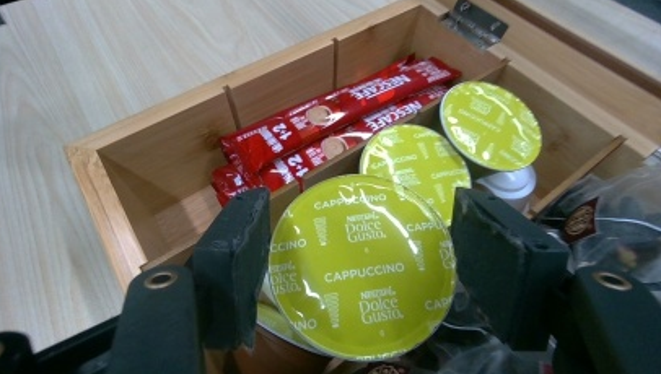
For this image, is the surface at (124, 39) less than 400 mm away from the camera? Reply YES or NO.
YES.

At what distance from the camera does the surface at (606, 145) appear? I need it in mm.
~168 mm.

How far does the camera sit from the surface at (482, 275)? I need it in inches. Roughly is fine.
~3 in.

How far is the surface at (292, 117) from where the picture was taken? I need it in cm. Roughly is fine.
~20 cm.

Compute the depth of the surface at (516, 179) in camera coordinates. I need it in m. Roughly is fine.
~0.19 m.

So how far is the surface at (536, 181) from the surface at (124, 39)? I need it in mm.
~356 mm.

